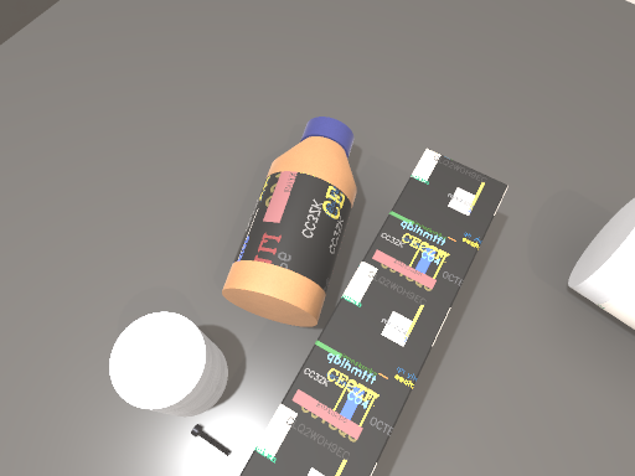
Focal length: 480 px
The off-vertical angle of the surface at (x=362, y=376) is 90 deg.
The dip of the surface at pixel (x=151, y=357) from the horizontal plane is 0 deg.
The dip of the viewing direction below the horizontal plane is 66 deg.
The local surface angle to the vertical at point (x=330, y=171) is 64 deg.
